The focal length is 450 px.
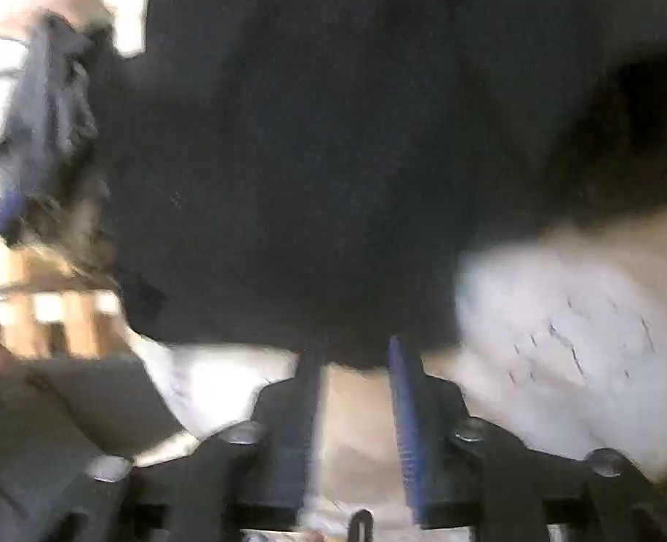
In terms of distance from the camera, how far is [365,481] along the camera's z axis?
22.1cm

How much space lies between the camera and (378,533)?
0.718 ft

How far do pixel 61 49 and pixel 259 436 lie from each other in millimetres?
542

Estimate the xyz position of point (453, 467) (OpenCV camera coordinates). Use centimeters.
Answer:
(2.2, 3.7, 7.6)

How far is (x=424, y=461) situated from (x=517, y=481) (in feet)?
0.060

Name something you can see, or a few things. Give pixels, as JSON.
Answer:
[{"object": "pants", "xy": [375, 76]}]

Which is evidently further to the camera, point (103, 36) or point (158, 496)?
point (103, 36)

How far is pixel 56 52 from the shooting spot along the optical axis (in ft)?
1.354

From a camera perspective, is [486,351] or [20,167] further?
[20,167]

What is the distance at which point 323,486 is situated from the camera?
0.785 feet

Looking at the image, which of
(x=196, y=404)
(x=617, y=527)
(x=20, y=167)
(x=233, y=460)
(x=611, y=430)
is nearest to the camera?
(x=617, y=527)

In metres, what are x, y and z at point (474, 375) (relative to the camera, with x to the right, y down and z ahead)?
(0.058, 0.044, 0.178)

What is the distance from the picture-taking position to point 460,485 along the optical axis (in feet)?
0.235

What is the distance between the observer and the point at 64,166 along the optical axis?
420 mm

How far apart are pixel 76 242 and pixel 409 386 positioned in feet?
1.660

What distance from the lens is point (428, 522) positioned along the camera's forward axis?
0.071 meters

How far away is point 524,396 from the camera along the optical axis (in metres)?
0.165

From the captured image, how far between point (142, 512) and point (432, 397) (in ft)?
0.216
